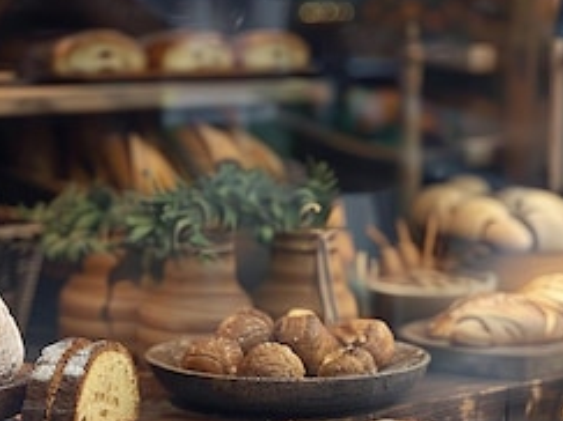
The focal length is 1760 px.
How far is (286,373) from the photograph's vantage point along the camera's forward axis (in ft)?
9.38

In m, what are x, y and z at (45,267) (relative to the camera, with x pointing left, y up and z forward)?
(0.49, -0.12, 3.66)

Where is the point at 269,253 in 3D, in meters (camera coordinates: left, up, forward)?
(0.02, -0.08, 3.31)

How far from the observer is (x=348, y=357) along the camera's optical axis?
2906 mm

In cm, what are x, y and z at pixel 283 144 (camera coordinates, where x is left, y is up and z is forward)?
(-1, 20, 536)

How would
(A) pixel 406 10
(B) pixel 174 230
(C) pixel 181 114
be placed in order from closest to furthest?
(B) pixel 174 230, (C) pixel 181 114, (A) pixel 406 10

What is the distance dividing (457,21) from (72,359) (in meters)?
3.44

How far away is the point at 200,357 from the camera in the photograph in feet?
9.56

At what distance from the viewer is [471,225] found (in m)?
3.93

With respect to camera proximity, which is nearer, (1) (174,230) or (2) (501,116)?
(1) (174,230)

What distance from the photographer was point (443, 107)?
19.2ft

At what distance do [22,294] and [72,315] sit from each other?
12.6 inches

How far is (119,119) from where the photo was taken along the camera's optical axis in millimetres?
4880

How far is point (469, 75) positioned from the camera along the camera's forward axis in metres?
5.78

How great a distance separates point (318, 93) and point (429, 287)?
5.91 feet

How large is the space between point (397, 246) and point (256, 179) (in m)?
0.61

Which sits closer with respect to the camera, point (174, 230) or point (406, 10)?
point (174, 230)

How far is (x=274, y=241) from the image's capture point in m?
3.31

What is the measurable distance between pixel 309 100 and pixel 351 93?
1.73ft

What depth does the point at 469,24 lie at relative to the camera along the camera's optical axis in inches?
227

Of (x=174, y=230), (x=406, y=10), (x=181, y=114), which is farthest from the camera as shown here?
(x=406, y=10)

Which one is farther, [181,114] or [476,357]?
[181,114]

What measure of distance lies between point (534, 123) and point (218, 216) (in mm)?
2019
